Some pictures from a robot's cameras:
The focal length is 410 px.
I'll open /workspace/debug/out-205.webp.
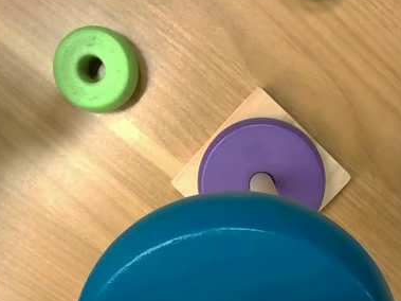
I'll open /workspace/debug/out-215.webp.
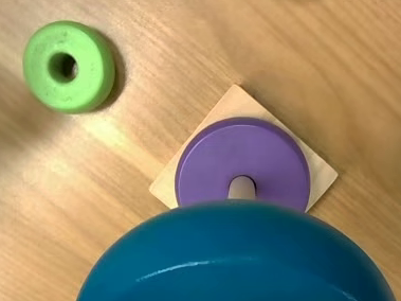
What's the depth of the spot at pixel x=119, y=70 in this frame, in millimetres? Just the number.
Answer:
267
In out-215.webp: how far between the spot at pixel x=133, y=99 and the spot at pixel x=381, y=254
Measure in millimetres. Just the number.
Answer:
193
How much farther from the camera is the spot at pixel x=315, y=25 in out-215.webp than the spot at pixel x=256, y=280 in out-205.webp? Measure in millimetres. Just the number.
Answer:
183
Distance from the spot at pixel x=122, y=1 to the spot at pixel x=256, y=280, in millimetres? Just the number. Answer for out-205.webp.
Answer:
251
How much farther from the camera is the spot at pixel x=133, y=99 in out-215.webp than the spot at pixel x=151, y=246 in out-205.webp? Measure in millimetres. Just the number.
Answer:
199
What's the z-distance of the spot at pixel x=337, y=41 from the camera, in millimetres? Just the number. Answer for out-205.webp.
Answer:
267
